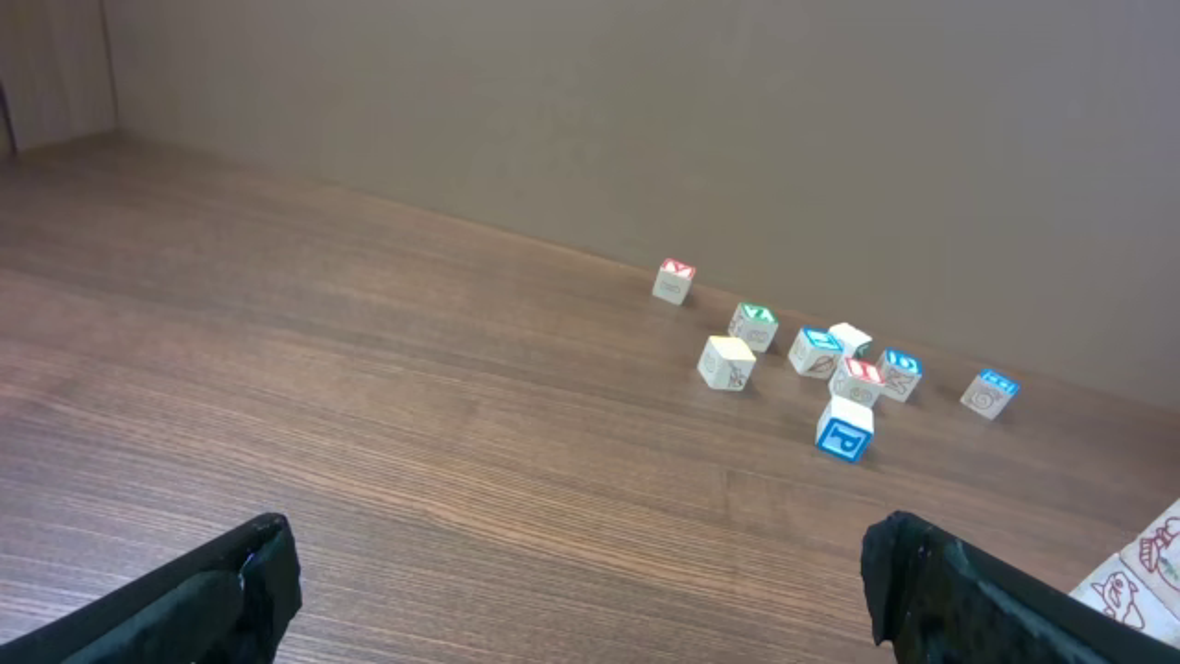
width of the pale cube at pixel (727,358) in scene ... 38 mm
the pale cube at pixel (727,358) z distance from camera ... 454 mm
